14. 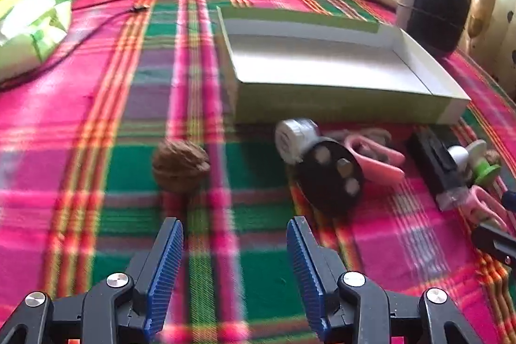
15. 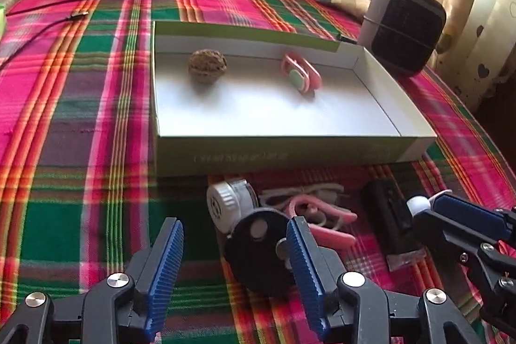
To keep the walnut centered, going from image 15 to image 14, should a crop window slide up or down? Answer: down
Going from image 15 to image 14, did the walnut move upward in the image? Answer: no
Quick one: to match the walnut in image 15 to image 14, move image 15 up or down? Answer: down
